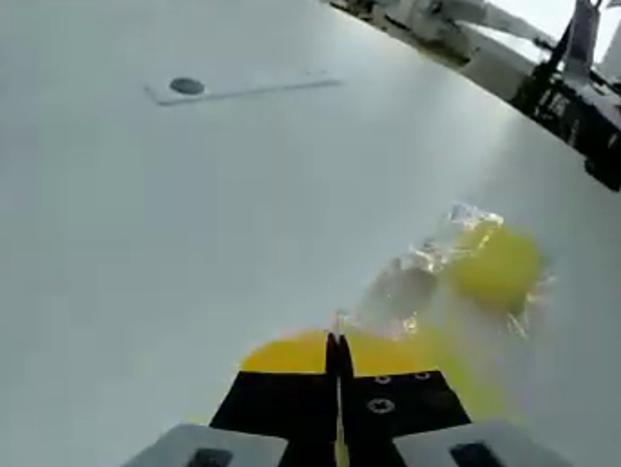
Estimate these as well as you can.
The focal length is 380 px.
The distance from the camera to the yellow block near (375, 357) is 9cm.
Out of point (337, 272) and point (563, 216), the one further from the camera is point (563, 216).
The camera sees point (205, 279) at a depth of 24cm.
Judging by eye, point (60, 252) is 21cm from the camera.
